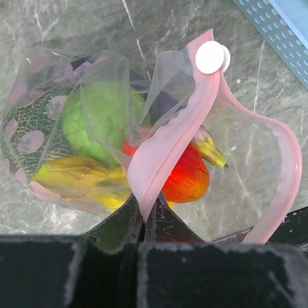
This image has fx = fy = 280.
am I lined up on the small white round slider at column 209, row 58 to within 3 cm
nope
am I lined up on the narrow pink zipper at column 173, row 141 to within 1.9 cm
nope
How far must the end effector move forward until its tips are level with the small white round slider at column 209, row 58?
The small white round slider at column 209, row 58 is 4.2 cm ahead.
